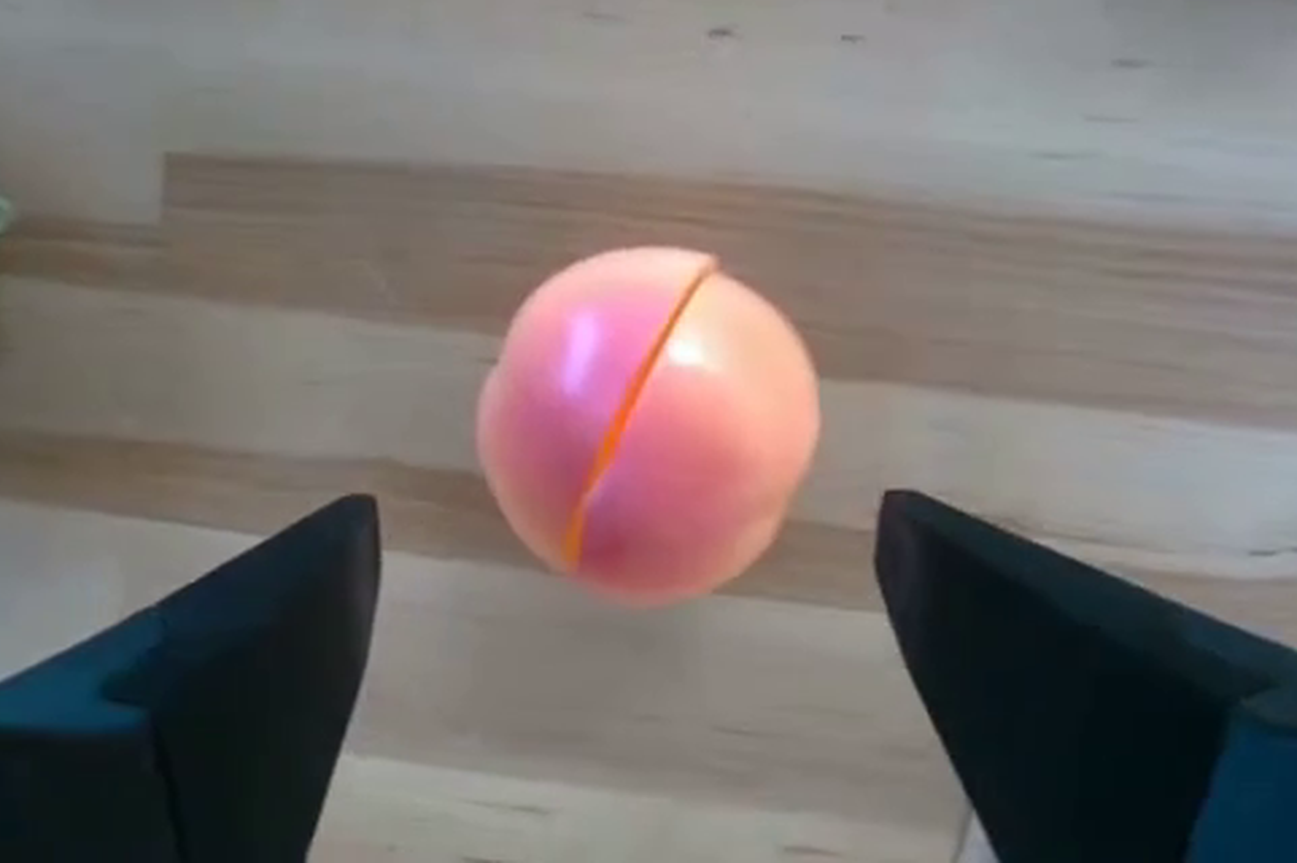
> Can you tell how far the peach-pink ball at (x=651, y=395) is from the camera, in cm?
approx. 12.2 centimetres
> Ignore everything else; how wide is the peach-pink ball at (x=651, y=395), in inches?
approx. 1.9 inches
